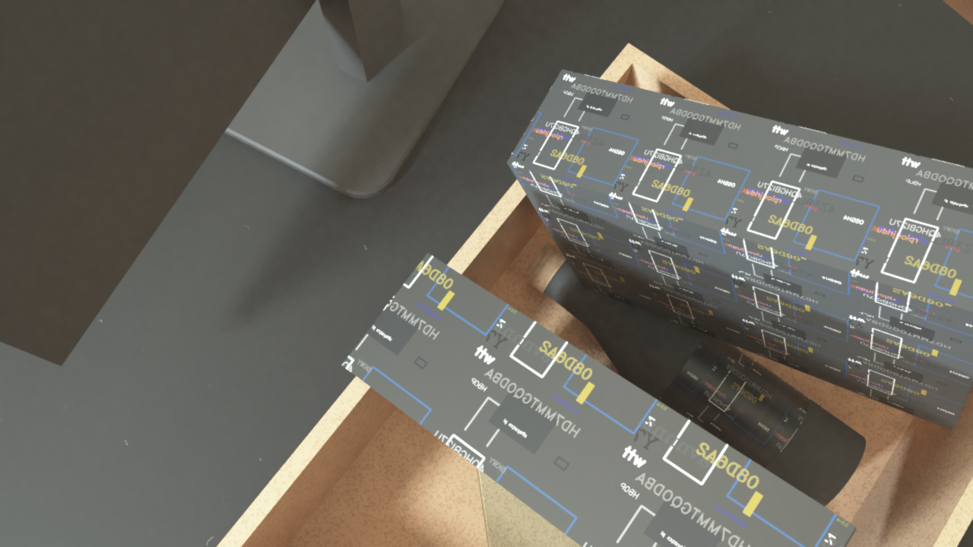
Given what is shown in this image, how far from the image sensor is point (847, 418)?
0.566m

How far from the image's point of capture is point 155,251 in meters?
0.596

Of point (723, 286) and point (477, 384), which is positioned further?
point (723, 286)

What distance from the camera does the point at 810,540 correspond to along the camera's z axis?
31.1 centimetres

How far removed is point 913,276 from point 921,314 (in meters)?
0.020

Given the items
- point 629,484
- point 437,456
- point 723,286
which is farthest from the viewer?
point 437,456

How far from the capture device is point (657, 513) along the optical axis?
32.7cm

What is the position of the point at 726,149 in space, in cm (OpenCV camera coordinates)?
(10.8, -5.6, 37.9)

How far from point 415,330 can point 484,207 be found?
241 millimetres

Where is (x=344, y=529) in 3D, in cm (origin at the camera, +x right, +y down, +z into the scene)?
(-9.1, 16.4, 54.0)

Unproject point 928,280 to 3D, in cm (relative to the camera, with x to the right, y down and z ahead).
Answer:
(17.0, 0.3, 32.3)

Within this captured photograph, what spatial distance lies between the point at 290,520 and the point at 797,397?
0.313 meters

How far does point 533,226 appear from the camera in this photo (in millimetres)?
574

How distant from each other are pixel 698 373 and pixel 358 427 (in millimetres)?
207

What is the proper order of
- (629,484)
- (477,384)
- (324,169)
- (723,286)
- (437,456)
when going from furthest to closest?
1. (324,169)
2. (437,456)
3. (723,286)
4. (477,384)
5. (629,484)

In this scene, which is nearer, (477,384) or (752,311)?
(477,384)

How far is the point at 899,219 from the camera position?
0.337 m

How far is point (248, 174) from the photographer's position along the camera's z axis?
61.4 cm

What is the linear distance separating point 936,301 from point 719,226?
88 mm

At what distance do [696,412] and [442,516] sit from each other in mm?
175

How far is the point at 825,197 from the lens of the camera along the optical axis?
0.352 meters

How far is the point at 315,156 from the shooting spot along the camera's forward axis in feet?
1.997

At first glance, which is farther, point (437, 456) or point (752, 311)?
point (437, 456)
